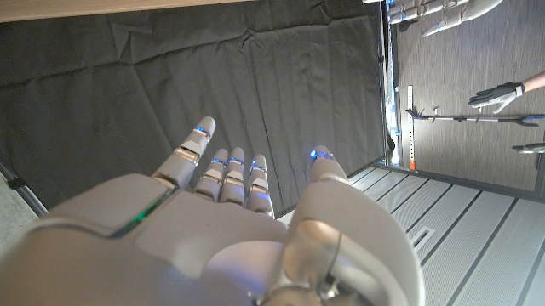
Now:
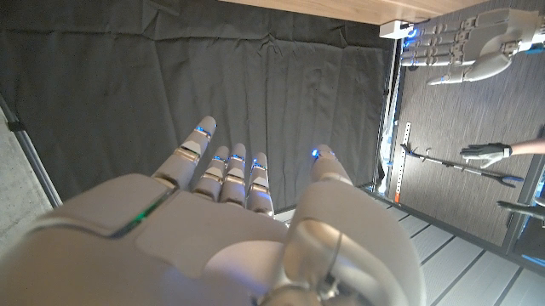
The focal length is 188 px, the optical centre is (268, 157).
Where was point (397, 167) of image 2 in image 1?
[406, 133]
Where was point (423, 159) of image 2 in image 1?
[432, 119]
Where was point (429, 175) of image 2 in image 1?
[442, 134]
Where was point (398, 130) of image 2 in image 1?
[401, 96]
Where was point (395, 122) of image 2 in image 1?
[396, 89]
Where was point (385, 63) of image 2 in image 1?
[374, 30]
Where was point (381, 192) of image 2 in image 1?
[395, 163]
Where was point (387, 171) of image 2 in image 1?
[397, 140]
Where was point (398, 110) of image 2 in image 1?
[397, 76]
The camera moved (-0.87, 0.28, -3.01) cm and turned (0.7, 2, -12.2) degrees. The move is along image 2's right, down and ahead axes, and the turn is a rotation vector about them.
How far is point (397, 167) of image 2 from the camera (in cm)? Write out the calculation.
Same point in image 1: (406, 133)
Lens distortion: small
Without the rotation = (406, 133) rotated by (-0.7, -2, 12.2) degrees = (398, 164)
Disparity in y = 164 - 167 = -3 px, too small to triangulate
Depth: about 246.8 cm
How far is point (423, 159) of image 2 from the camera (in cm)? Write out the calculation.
Same point in image 1: (432, 119)
Lens distortion: small
Without the rotation = (432, 119) rotated by (-0.7, -2, 12.2) degrees = (425, 156)
Disparity in y = 156 - 159 = -3 px, too small to triangulate
Depth: about 216.9 cm
